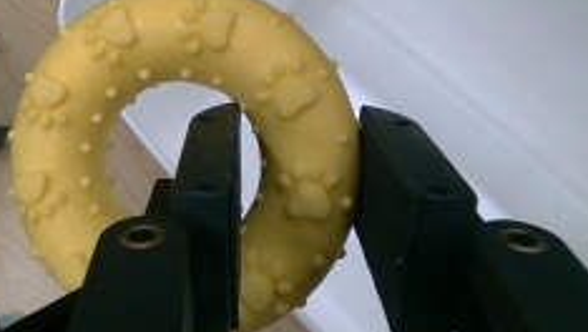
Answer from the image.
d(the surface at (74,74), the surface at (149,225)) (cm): 3.4
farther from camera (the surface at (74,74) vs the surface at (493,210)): surface at (493,210)
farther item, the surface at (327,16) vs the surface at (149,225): surface at (327,16)
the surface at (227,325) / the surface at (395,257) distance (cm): 2.6
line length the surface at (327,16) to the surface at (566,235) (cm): 19.2
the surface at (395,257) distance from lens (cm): 8.2
